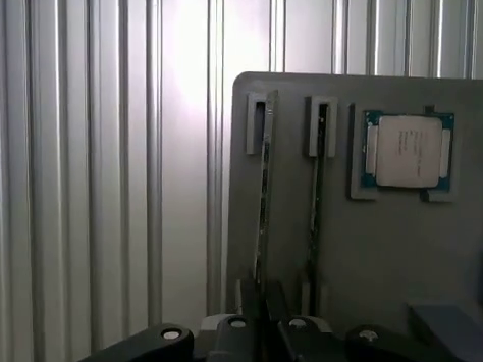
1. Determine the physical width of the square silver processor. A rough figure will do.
That'd be about 5 centimeters.
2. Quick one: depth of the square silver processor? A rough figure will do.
About 23 centimeters.
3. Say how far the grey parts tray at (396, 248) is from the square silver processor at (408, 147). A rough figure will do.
7 centimeters or so.
